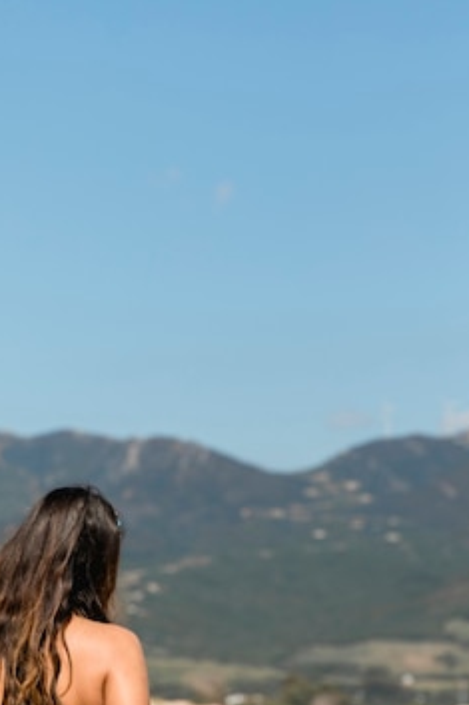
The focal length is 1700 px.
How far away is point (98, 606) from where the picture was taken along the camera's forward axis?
15.3ft

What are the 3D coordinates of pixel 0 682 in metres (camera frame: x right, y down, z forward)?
(-0.62, 0.88, 4.52)

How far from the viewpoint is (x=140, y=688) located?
175 inches

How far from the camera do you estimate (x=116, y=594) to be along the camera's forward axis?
4892mm

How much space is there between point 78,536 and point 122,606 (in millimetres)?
508

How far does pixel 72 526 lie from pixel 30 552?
13cm

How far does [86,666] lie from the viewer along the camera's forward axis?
4467 mm

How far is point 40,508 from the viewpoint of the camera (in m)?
4.72

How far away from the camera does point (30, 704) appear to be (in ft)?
14.5

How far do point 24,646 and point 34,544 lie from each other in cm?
30

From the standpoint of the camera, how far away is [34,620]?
4.54 metres

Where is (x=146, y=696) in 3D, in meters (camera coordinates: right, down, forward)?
(-0.23, 0.90, 4.47)

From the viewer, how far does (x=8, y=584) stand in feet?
15.2

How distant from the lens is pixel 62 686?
4.44 metres

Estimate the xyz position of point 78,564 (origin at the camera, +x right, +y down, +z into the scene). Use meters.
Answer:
(-0.43, 0.58, 4.67)

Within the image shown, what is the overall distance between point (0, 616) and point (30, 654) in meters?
0.18
